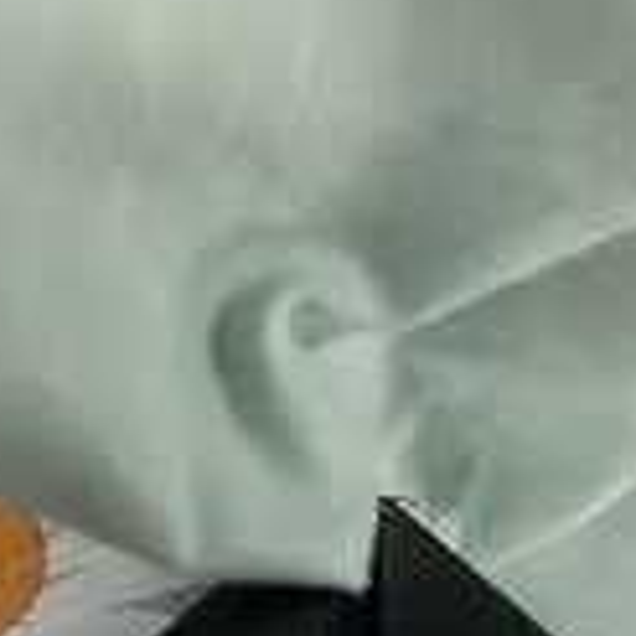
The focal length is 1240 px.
the spot at (49, 617) depth from viewpoint ... 0.172 metres
camera range to the spot at (49, 519) ... 0.157 metres
true distance the spot at (69, 623) to the spot at (49, 617) ... 0.005 metres
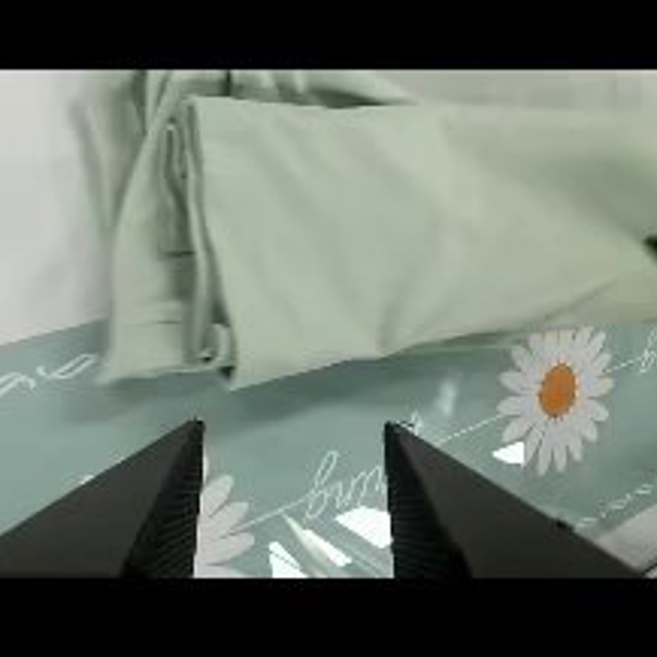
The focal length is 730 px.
the spot at (467, 367) depth from viewpoint ... 0.475 metres
camera range to the spot at (537, 476) ... 0.523 metres
true distance the spot at (467, 367) to the spot at (519, 352) ... 0.047 metres
